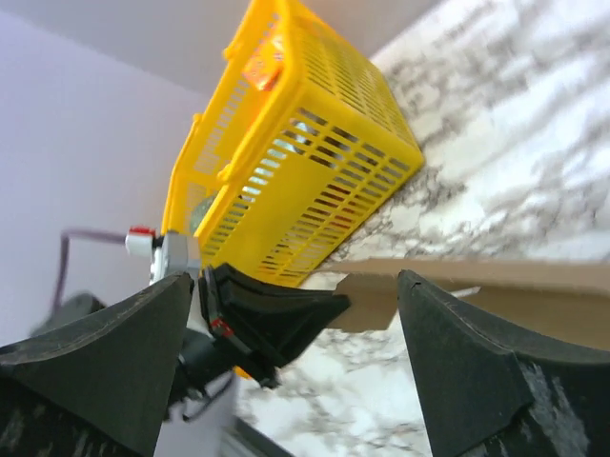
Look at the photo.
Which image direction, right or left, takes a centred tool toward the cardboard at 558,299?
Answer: right
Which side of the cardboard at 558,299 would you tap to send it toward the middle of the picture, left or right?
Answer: right
